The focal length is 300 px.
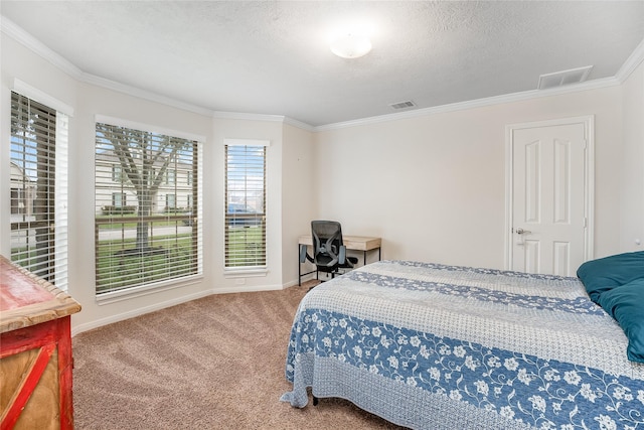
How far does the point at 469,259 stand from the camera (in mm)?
3754

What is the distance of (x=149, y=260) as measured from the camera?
11.7ft

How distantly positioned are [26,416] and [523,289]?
2415 millimetres

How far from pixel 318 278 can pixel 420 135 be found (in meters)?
2.67

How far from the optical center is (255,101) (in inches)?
146

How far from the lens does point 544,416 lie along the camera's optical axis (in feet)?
4.08

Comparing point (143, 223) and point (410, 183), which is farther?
point (410, 183)

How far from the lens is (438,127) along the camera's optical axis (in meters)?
3.93

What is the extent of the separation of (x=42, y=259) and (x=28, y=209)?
0.47m

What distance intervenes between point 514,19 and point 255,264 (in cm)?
383

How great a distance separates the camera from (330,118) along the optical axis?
4.46 metres

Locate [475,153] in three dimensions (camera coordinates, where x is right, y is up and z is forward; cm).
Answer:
(189, 76, 370)

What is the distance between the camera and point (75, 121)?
9.52 ft

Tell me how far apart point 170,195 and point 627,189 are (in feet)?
15.8

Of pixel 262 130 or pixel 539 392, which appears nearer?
pixel 539 392

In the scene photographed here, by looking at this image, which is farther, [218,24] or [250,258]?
[250,258]

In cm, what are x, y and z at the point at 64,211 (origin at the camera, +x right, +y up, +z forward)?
(-237, 3, 278)

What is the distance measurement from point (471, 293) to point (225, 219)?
3.31 m

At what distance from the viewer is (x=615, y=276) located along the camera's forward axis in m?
1.74

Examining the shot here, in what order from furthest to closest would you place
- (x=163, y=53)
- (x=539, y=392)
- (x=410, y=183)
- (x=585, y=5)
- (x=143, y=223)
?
(x=410, y=183) > (x=143, y=223) > (x=163, y=53) > (x=585, y=5) > (x=539, y=392)

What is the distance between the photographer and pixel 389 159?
14.1 ft

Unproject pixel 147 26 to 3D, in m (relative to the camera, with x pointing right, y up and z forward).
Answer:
(-1.24, 1.34, 2.14)

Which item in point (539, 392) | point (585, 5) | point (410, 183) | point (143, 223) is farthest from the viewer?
point (410, 183)
